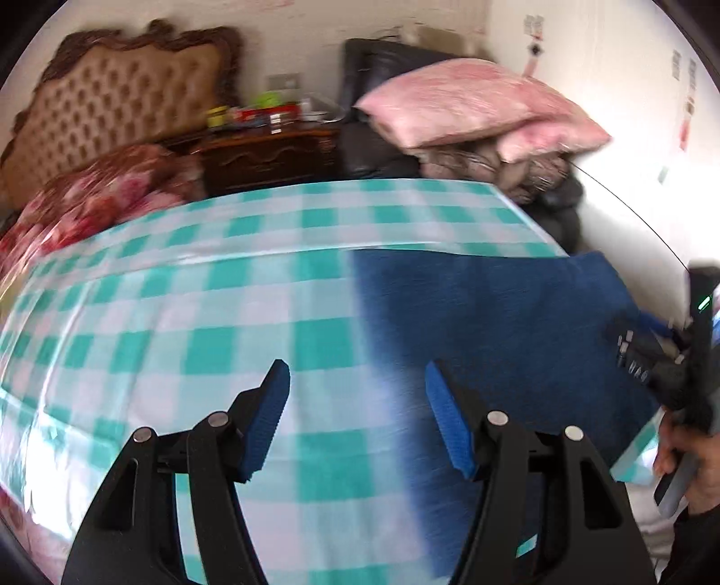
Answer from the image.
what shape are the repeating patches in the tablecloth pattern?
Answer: squares, roughly
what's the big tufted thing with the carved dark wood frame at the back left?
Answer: it's the headboard of a bed.
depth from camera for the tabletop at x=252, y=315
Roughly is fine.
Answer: 11 in.
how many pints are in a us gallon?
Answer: 8 pints
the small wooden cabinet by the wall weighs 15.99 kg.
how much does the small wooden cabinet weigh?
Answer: the small wooden cabinet weighs 15.99 kg.
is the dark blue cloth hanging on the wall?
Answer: no, the dark blue cloth is lying on the checkered surface.
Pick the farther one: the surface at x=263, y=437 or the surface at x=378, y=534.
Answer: The surface at x=378, y=534.
